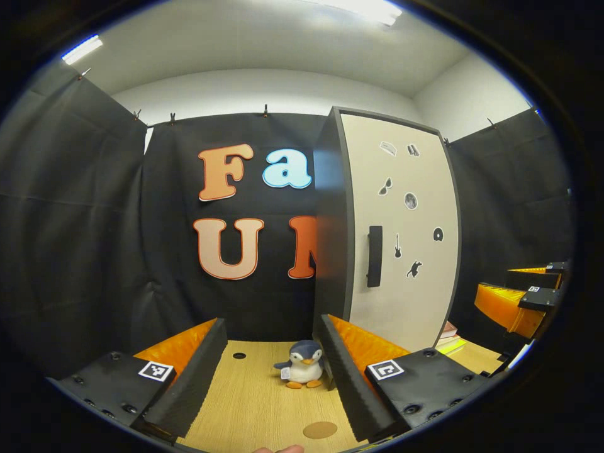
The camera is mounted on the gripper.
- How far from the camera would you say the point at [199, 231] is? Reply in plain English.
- It's roughly 33.4in from the lens.
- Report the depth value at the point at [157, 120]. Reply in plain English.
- Maybe 33.9in.
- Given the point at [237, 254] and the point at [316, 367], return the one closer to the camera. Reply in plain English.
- Looks like the point at [316, 367].
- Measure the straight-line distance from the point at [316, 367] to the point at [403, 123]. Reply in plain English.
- Approximately 35.7in.
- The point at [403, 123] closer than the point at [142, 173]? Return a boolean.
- True
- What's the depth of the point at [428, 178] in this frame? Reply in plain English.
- Roughly 18.5in from the viewpoint.
